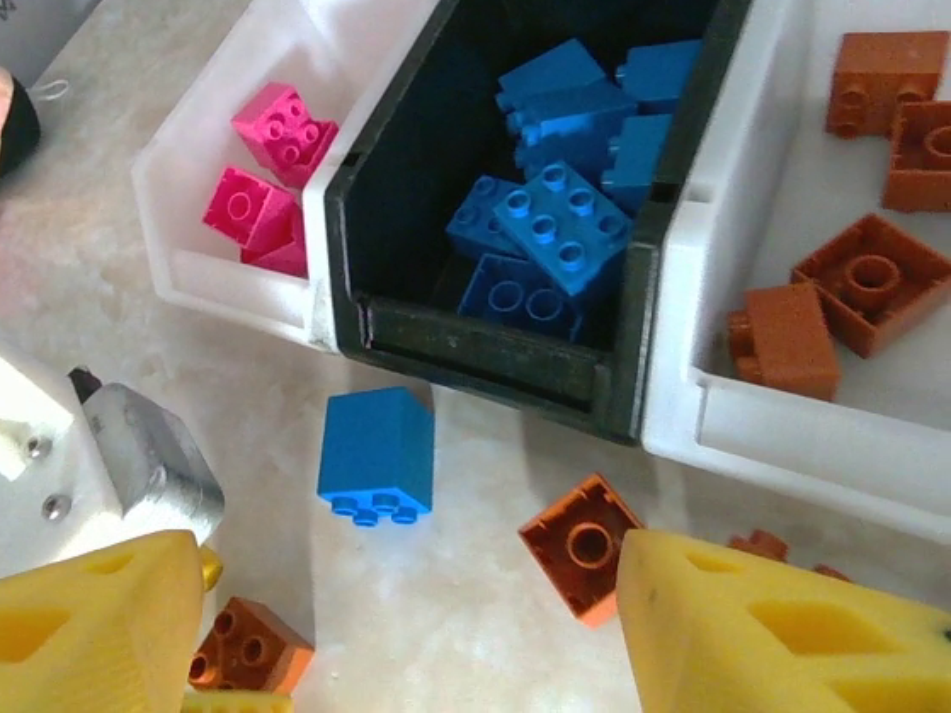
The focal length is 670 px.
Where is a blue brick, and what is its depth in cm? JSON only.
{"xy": [378, 431], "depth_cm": 23.8}
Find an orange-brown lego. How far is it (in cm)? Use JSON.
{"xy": [574, 538], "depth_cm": 20.2}
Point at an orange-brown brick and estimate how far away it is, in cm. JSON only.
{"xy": [778, 337], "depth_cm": 19.4}
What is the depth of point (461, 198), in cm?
29.9
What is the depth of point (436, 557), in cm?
23.9
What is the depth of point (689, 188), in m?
0.180
